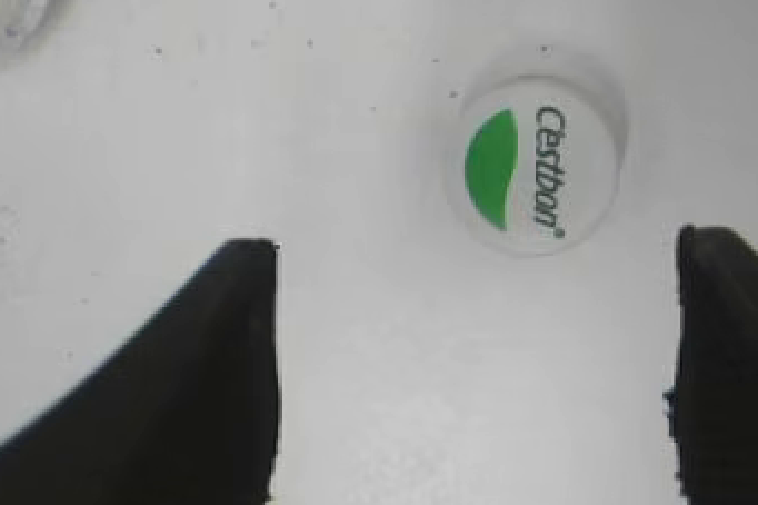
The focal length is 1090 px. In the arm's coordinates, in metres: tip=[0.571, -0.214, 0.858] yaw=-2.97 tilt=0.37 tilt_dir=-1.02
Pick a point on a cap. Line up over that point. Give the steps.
Cap: pixel (539, 167)
Going straight down, the gripper lands at: (525, 210)
Gap right in the image ~ 0.002 m
Gap up in the image ~ 0.007 m
Image right, in the arm's axes = (cos(yaw), sin(yaw)) = (cos(-2.97), sin(-2.97)) = (-0.985, -0.171)
Image up, in the arm's axes = (-sin(yaw), cos(yaw)) = (0.171, -0.985)
Move = gap right * image right + gap up * image up = 0.002 * (-0.985, -0.171) + 0.007 * (0.171, -0.985) = (-0.001, -0.007) m
Target = tip + move = (0.571, -0.214) + (-0.001, -0.007) = (0.570, -0.221) m
Distance to move = sqrt((-0.001)**2 + (-0.007)**2) = 0.007 m
Lined up before the move (within 0.02 m)? 0.007 < 0.02, so yes
